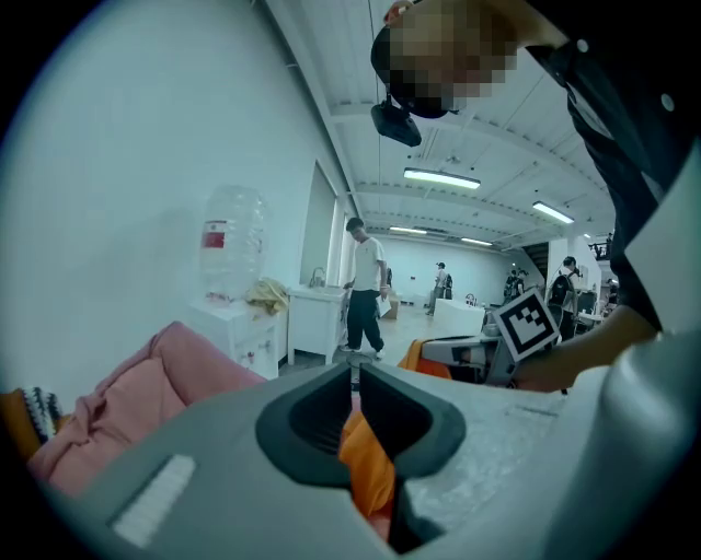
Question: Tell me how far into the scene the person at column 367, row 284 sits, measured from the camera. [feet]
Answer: 5.6

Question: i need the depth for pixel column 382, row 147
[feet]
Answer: 6.5

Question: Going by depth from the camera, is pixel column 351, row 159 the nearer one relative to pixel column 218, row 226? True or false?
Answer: false

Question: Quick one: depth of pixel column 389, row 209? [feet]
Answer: 13.4

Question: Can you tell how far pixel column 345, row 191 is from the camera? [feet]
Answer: 10.5

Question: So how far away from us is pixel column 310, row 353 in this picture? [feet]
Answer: 5.6

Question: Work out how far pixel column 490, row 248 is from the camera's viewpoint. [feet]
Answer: 13.4

